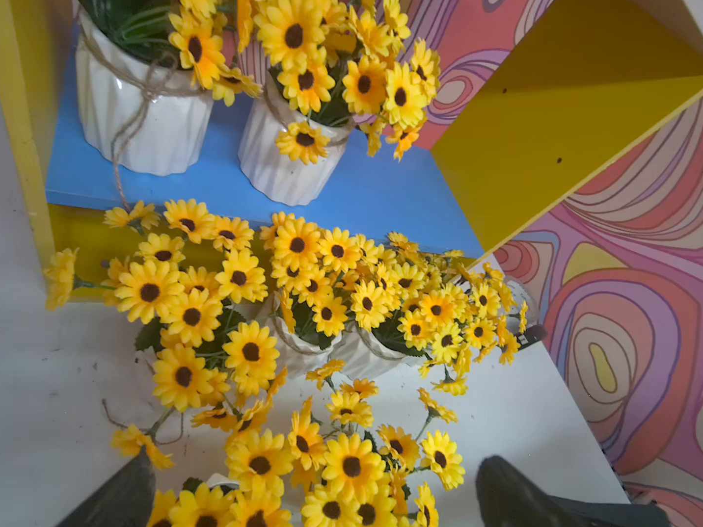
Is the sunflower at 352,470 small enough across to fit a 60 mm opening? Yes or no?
yes
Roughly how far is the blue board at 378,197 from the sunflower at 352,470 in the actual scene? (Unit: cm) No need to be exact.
approx. 30 cm
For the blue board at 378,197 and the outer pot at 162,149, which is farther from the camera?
the blue board
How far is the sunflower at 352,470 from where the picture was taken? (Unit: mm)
approx. 205 mm
